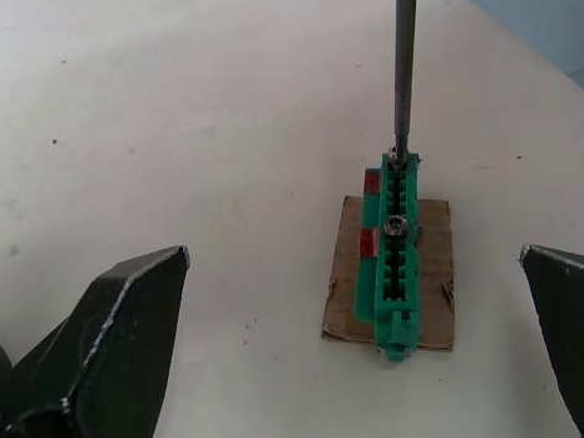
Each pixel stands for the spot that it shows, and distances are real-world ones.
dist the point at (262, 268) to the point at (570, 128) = 3.8 in
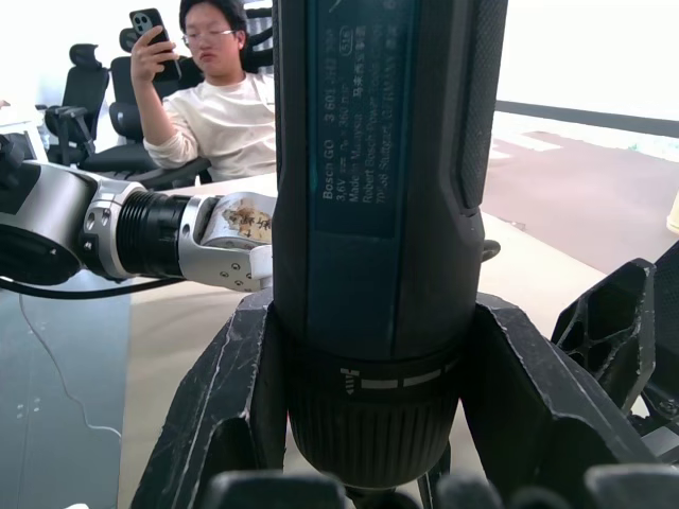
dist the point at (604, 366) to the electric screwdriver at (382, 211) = 3.1 in
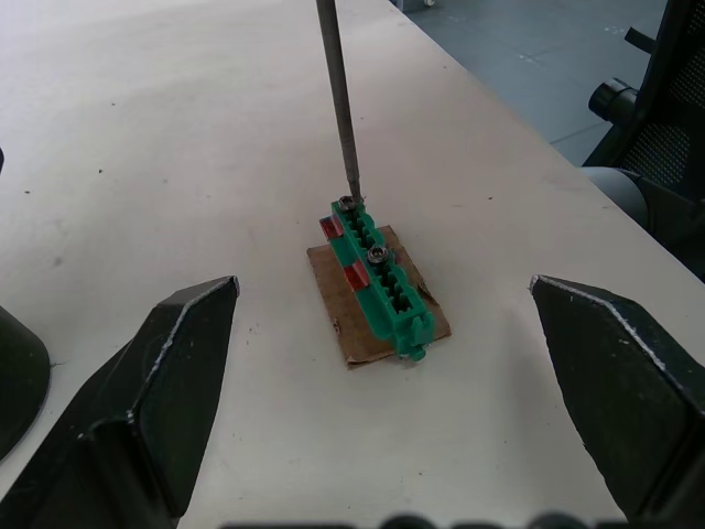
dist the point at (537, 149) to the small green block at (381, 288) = 3.6 in
